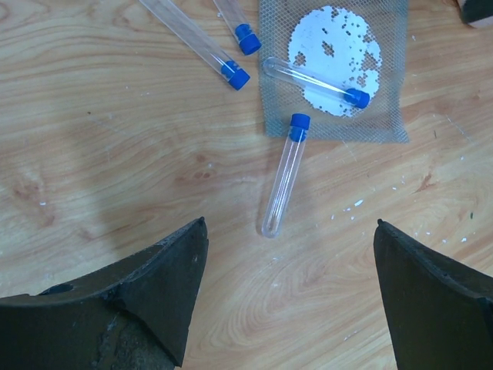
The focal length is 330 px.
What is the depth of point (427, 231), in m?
0.29
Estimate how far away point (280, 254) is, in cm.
23.3
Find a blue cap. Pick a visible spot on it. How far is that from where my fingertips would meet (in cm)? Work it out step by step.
Where the fingertips would meet: pixel (290, 227), depth ~ 14.9 cm
Blue cap: pixel (236, 76), depth ~ 21.5 cm
Forward = object depth - fingertip depth = 21.5 - 14.9 = 6.6 cm
Right of the fingertips ~ -3.6 cm
Down from the fingertips ~ -8.9 cm
Total distance = sqrt(forward**2 + right**2 + down**2) = sqrt(6.6**2 + (-3.6)**2 + (-8.9)**2) = 11.7 cm
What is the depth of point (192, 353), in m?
0.21
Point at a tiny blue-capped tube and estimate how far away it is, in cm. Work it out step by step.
Location: (300, 121)
Edge pixels: (268, 237), (303, 114)
Span in pixels = sqrt((303 - 268)**2 + (237 - 114)**2) = 128 px
True span ~ 8.6 cm
Distance from the camera = focal length * true span / span in pixels = 330 * 8.6 / 128 = 22.2 cm
